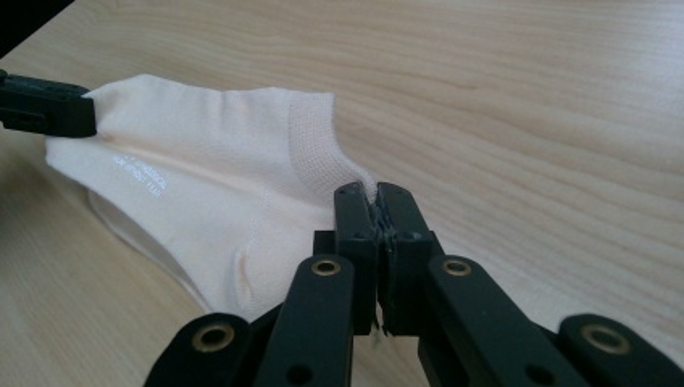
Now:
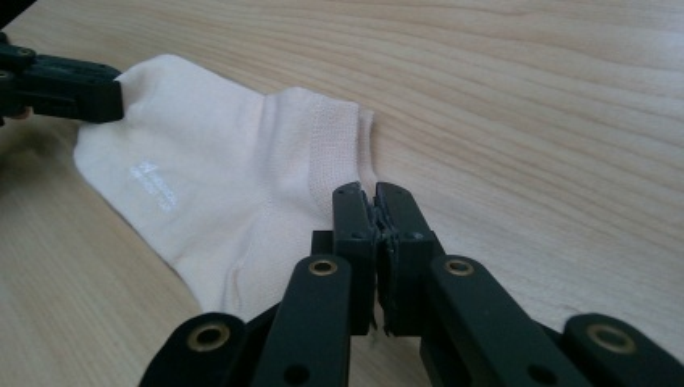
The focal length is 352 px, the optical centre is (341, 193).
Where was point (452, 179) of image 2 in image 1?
hidden
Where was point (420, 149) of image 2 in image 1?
hidden
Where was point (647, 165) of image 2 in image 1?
[559, 226]
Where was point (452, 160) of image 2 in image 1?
hidden
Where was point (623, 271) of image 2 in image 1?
[537, 312]
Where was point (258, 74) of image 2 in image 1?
hidden
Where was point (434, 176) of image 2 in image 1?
hidden
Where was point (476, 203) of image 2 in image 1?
hidden
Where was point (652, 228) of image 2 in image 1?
[559, 278]
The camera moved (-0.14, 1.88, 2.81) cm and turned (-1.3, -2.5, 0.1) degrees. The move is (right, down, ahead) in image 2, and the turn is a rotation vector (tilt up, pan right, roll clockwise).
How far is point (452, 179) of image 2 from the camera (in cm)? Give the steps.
In image 1: hidden, so can't triangulate
Estimated depth ≈ 12.5 cm
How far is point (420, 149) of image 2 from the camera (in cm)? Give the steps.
In image 1: hidden, so can't triangulate
Estimated depth ≈ 13.5 cm
